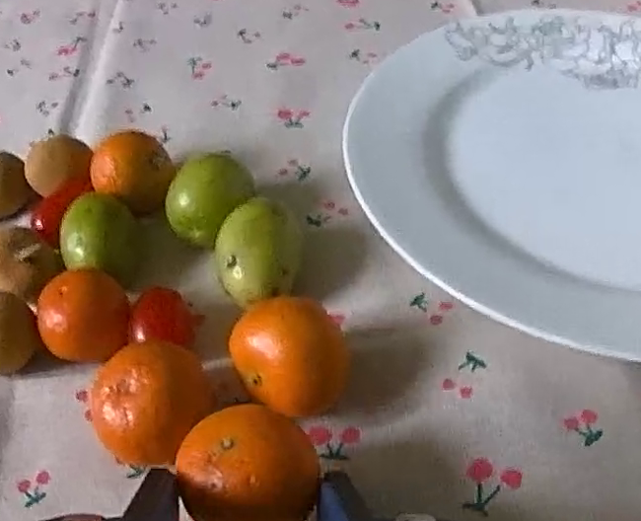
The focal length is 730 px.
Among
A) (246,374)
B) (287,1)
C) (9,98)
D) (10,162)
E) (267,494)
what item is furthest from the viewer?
(287,1)

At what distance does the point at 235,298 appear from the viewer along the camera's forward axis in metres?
0.23

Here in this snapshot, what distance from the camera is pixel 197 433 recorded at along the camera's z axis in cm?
14.0

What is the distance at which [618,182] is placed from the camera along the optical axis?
257 millimetres

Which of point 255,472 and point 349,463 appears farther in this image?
point 349,463

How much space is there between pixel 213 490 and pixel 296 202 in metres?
0.15

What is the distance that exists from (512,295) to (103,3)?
1.063ft

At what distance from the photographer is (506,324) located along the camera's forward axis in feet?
0.71

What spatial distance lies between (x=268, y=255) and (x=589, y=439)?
0.357 feet

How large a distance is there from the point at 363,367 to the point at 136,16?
275 mm

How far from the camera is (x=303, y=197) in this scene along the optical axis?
0.27 meters

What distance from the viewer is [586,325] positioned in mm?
200

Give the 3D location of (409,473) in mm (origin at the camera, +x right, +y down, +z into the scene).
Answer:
(24, 55, 187)

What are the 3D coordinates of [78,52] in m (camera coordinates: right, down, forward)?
(-0.130, -0.116, 0.377)

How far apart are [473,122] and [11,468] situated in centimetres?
21.2

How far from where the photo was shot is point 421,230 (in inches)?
9.20

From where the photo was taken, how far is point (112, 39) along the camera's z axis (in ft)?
1.25

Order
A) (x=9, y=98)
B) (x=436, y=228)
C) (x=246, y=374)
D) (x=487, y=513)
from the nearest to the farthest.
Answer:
(x=487, y=513), (x=246, y=374), (x=436, y=228), (x=9, y=98)

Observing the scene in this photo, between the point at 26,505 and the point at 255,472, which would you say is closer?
the point at 255,472

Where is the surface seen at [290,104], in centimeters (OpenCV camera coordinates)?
(-1.3, -6.9, 31.8)

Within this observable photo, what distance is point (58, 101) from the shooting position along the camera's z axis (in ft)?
1.13

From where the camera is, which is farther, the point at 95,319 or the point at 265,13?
the point at 265,13

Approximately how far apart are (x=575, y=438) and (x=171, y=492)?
11.3cm
